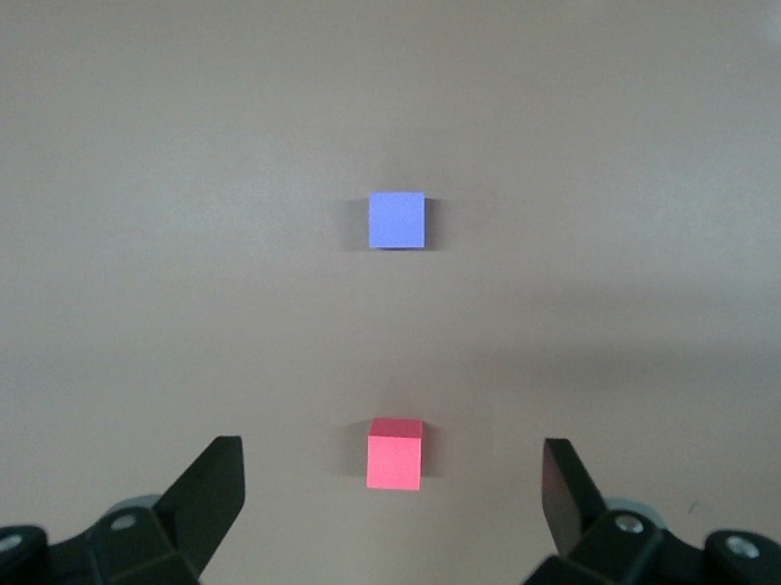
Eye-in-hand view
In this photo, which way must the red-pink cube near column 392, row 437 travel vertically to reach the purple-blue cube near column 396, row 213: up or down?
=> up
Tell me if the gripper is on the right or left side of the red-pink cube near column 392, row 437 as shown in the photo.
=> right
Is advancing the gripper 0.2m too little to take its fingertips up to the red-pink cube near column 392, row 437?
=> yes
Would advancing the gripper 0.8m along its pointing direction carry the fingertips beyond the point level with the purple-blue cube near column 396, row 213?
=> yes
